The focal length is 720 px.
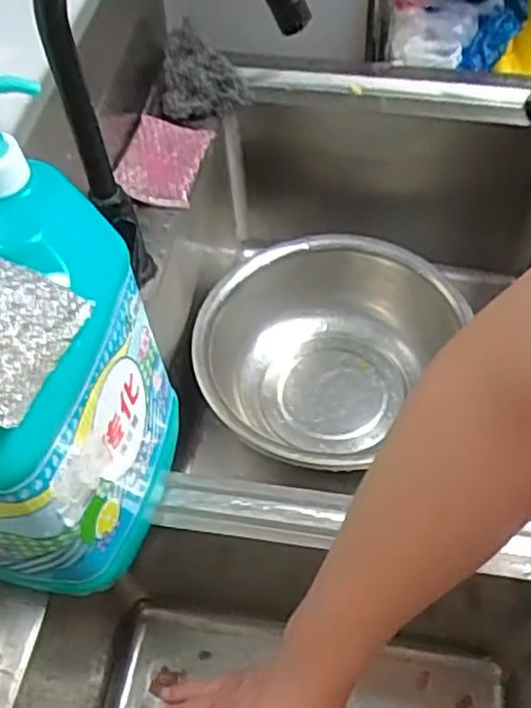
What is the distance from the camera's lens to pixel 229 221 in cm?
108.7

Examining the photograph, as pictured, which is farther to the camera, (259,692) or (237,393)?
(237,393)

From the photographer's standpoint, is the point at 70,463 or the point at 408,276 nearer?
the point at 70,463

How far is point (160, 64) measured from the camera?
3.007 ft

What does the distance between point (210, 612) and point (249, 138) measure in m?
0.59

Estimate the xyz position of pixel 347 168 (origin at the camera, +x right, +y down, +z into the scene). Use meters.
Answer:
(0.120, -0.262, 1.090)

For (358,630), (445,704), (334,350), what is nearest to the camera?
(358,630)

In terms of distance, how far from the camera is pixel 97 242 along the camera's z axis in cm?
46.7

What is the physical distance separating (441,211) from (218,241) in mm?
321

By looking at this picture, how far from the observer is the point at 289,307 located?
3.274 ft

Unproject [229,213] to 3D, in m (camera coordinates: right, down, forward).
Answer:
(-0.050, -0.195, 1.079)

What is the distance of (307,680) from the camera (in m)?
0.41

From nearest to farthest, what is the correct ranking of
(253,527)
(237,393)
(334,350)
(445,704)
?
(253,527)
(445,704)
(237,393)
(334,350)

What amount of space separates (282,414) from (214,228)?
0.30 meters

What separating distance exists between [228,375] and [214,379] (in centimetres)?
10.1

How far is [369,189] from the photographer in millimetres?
1134

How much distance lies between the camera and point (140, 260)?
28.67 inches

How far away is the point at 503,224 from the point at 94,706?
0.80 meters

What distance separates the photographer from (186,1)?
0.87m

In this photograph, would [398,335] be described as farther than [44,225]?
Yes

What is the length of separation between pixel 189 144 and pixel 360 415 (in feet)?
1.26

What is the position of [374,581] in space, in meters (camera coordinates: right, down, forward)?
(0.060, 0.125, 0.382)

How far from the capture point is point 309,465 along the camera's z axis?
30.50 inches
